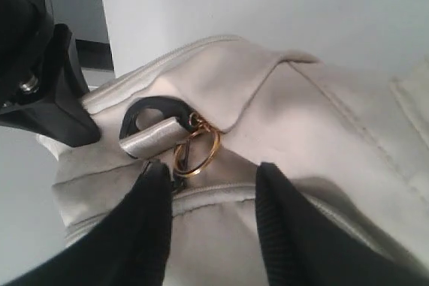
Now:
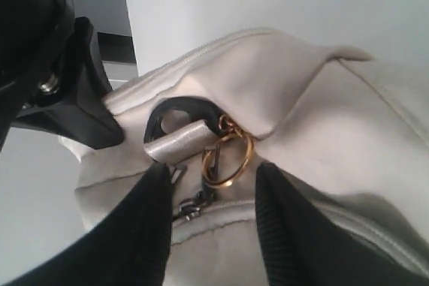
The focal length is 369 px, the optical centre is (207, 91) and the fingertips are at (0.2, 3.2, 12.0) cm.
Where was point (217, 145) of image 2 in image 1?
[188, 139]
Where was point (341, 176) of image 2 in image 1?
[294, 162]
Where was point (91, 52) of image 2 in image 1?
[69, 56]
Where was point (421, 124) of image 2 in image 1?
[354, 114]
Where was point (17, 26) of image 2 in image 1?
[0, 31]
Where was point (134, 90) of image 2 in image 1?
[110, 91]
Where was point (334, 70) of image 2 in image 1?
[284, 70]
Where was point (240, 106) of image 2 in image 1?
[208, 104]
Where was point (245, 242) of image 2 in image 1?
[211, 223]
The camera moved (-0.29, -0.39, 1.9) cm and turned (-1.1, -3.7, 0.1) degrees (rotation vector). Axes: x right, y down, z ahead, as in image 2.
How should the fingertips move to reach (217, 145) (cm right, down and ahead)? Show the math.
In image 1: (188, 139)
Lens distortion: small
With the camera's turn undone = (188, 139) rotated by (1.1, 3.7, -0.1) degrees = (212, 132)
Parallax in y = 132 − 145 = -13 px
Pixels from centre = 132 − 91 = 41 px
Depth = (focal length × move down − pixels from centre × move ahead) / parallax = (369 × (-0.39) − 41 × 1.9) / (-13) = (-143.91 − 77.9) / (-13) = -221.81 / (-13) = 17.1 cm
Right of the camera = (x − centre x) × depth / focal length = (217 − 207) × 17.1 / 369 = 0.5 cm
Down from the camera = (y − centre y) × depth / focal length = (145 − 91) × 17.1 / 369 = 2.5 cm
Offset = (right, down, depth) − fingertips = (0.5, 2.5, 17.1) − (0.2, 3.2, 12.0) = (0.3, -0.7, 5.1) cm
Between the fingers? no
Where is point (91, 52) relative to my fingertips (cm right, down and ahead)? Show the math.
In image 1: (69, 56)
Lens distortion: small
With the camera's turn undone = (69, 56) rotated by (1.1, 3.7, -0.1) degrees = (95, 50)
Parallax in x = 95 − 91 = 4 px, too small to triangulate
Depth by eye ≈ 19.0 cm
Right of the camera = (x − centre x) × depth / focal length = (91 − 207) × 19.0 / 369 = -6.0 cm
Down from the camera = (y − centre y) × depth / focal length = (52 − 91) × 19.0 / 369 = -2.0 cm
Offset = (right, down, depth) − fingertips = (-6.0, -2.0, 19.0) − (0.2, 3.2, 12.0) = (-6.2, -5.2, 7.0) cm
Between the fingers? no
